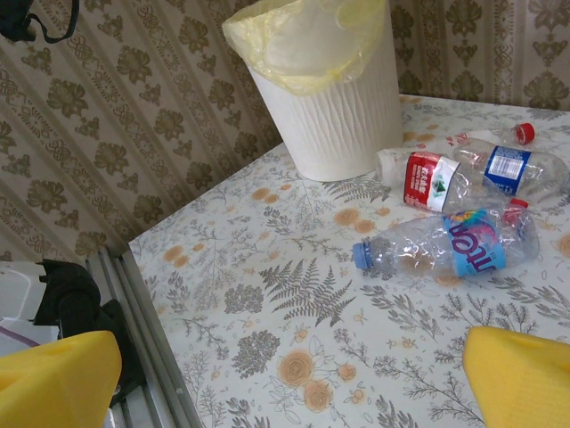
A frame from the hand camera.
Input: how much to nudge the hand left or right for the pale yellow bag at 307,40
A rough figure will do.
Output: right 1 in
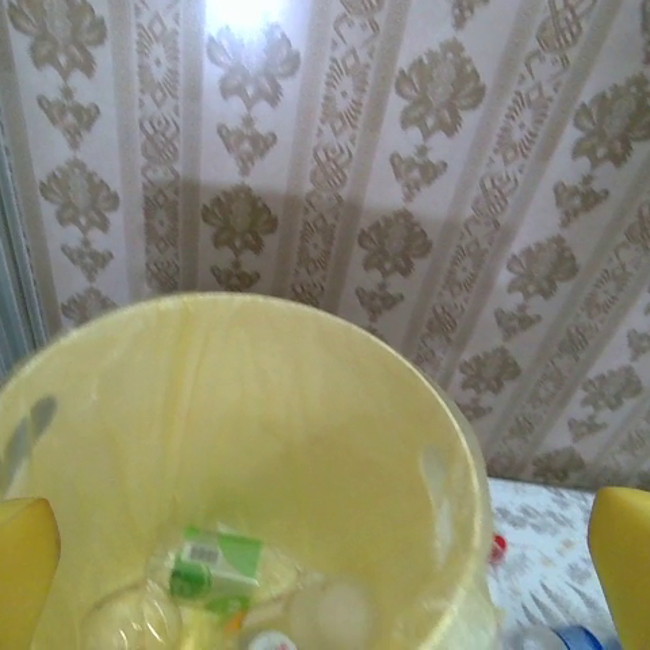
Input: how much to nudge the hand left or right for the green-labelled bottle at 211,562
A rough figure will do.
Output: left 3 in
